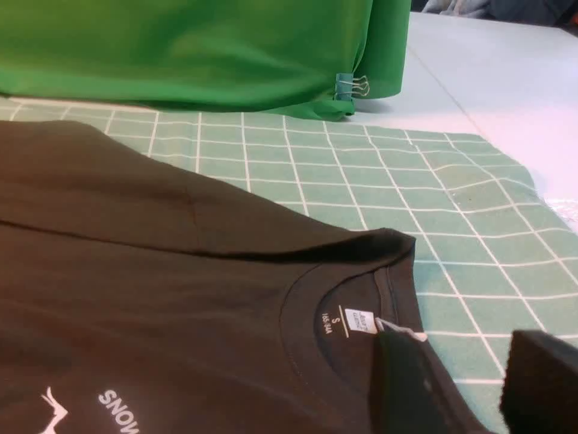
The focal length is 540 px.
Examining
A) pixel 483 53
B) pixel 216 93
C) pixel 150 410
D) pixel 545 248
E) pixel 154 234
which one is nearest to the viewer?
pixel 150 410

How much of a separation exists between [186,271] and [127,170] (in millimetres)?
144

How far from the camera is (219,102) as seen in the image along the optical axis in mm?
655

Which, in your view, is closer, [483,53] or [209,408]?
[209,408]

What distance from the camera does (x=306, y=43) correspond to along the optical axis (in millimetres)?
639

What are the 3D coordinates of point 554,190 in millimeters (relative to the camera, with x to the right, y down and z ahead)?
(286, -29, 608)

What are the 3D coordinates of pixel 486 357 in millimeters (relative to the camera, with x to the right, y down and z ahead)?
(134, 96, 378)

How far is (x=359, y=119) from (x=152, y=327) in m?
0.448

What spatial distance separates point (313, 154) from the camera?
0.597 meters

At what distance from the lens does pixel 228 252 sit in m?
0.414

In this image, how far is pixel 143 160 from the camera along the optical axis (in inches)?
19.99

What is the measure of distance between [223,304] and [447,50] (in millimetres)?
848

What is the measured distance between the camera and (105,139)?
53.3 centimetres

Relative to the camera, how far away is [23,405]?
28.2 centimetres

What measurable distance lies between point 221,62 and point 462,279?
0.370 metres

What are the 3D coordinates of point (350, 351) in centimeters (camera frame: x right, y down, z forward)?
(3.9, 8.5, 34.7)

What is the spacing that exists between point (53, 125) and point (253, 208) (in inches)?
9.49

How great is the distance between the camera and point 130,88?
24.85 inches

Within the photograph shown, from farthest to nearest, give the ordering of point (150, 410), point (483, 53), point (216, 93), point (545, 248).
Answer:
point (483, 53), point (216, 93), point (545, 248), point (150, 410)

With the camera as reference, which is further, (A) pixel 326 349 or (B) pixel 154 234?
(B) pixel 154 234

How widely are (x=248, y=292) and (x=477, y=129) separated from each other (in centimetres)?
47.0

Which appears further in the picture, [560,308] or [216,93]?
[216,93]

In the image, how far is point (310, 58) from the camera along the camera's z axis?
64.9 cm
